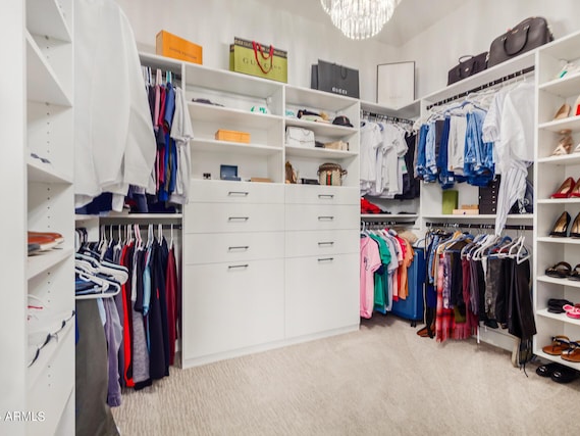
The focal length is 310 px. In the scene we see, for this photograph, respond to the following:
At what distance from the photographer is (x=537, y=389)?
1.84 meters

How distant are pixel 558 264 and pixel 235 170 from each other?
249 cm

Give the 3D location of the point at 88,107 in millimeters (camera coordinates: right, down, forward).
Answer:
(-848, -463, 1332)

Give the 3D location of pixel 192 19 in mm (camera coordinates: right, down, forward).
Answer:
(-820, -1665, 2636)

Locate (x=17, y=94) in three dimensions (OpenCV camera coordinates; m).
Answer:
(-0.59, -0.27, 0.70)

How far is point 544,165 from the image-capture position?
2.07 metres

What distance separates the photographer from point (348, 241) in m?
2.83

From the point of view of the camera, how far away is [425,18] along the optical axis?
3.14m

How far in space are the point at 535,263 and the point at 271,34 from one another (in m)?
2.92

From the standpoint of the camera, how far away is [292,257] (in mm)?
2561

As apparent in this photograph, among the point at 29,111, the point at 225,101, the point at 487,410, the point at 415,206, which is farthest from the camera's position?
the point at 415,206

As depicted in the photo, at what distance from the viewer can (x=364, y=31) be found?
1875mm

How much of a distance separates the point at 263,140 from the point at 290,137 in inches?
10.6

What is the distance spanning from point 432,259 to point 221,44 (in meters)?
2.65

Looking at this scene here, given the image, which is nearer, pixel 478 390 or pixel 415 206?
pixel 478 390

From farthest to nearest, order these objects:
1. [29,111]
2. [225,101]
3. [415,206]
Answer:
[415,206], [225,101], [29,111]

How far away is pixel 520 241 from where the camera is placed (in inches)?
87.2

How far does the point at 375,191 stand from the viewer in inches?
119

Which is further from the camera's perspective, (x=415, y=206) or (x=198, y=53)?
(x=415, y=206)

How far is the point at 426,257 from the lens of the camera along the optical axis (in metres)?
2.82

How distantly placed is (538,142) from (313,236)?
1.74 meters

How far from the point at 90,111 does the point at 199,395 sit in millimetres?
1621

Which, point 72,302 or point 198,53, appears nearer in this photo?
point 72,302
